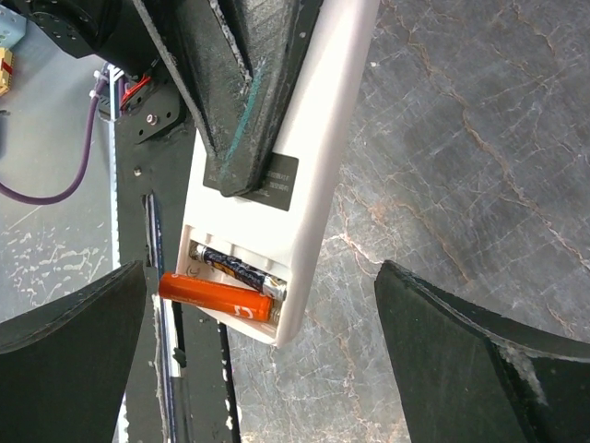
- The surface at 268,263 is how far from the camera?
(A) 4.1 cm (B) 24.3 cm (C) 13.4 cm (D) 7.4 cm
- C
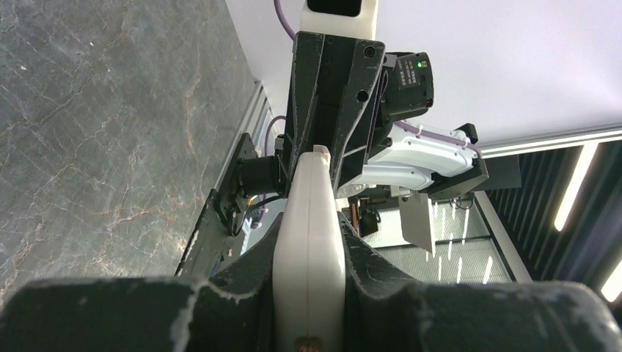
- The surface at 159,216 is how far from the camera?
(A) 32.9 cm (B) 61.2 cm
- A
